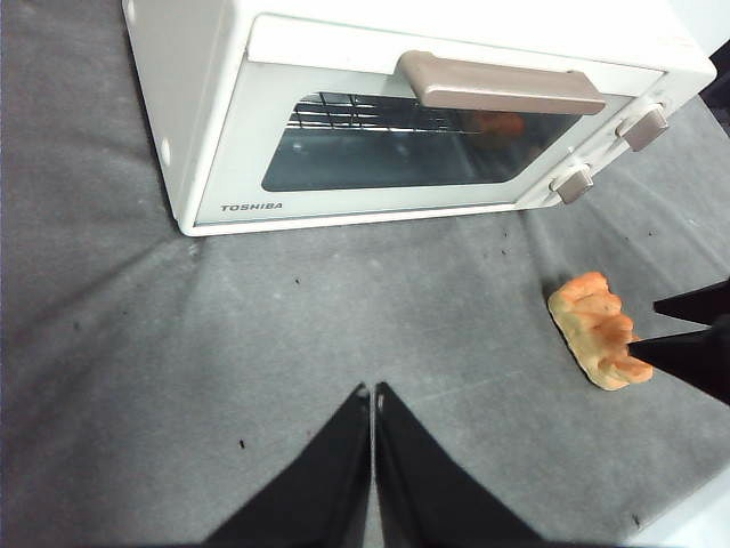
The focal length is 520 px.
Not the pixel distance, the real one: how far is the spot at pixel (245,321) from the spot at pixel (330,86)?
172 millimeters
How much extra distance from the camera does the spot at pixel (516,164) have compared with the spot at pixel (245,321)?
78 millimeters
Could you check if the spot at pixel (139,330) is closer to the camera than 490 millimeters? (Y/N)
Y
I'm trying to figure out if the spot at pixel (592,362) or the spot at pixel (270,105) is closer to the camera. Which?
the spot at pixel (270,105)
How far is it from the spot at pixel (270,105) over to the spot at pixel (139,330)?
165 millimeters
